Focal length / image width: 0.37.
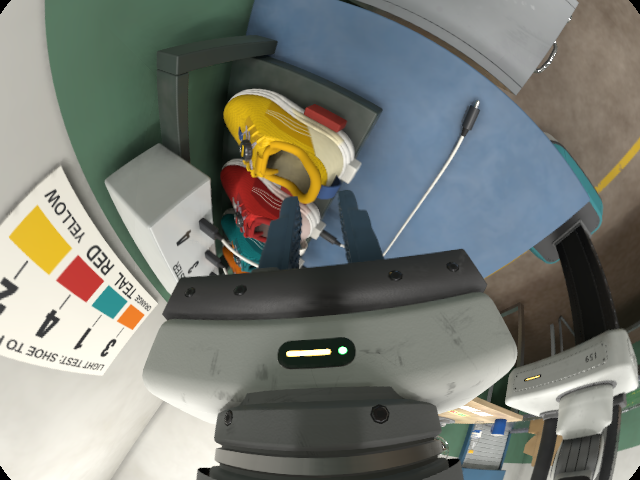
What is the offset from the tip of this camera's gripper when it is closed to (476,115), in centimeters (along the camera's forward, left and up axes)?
(1.8, -16.0, 10.3)

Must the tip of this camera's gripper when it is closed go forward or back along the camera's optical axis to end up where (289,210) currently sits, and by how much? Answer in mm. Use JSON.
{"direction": "back", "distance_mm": 22}

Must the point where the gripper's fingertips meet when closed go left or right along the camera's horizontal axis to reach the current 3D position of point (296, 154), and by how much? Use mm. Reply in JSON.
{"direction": "left", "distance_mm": 22}

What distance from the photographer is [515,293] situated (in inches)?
48.21

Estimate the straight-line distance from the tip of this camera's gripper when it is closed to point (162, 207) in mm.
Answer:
146

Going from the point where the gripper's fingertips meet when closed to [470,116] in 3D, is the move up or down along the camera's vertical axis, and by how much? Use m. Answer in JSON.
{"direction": "up", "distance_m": 0.103}

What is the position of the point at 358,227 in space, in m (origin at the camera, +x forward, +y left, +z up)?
(0.117, -0.019, 0.006)

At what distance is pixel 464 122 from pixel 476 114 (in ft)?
0.06

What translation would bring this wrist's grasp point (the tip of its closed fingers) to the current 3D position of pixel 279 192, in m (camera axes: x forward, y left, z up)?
(0.180, 0.060, 0.047)

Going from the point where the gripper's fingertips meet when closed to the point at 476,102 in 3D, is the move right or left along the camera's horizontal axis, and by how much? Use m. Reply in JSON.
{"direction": "right", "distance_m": 0.158}

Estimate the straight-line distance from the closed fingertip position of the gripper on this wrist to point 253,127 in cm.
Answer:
12.5

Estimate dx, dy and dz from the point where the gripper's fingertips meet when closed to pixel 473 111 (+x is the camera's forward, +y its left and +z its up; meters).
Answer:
(0.016, -0.156, 0.106)

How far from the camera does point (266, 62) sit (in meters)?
0.23

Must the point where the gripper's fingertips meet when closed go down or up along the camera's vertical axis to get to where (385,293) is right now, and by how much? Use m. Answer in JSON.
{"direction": "down", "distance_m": 0.039}

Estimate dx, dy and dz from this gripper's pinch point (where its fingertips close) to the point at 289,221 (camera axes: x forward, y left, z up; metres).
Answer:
(-0.032, 0.017, -0.013)

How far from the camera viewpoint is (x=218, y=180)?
0.44m

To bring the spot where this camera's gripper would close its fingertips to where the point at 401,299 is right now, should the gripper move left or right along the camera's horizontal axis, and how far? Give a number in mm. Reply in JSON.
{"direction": "right", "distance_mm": 24}

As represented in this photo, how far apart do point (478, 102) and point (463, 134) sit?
41 mm

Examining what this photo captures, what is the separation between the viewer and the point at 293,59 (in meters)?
0.23
